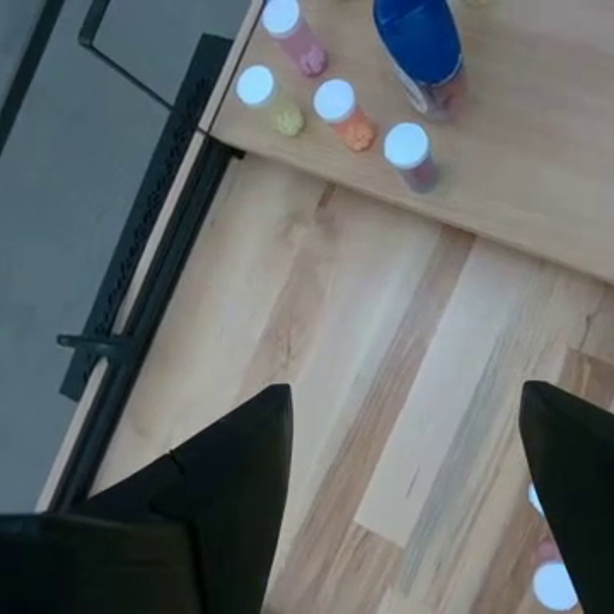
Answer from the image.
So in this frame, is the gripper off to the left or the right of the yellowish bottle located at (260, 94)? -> Right
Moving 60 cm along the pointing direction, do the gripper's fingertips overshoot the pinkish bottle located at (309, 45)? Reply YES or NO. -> YES
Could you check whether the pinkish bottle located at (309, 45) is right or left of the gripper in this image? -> Left
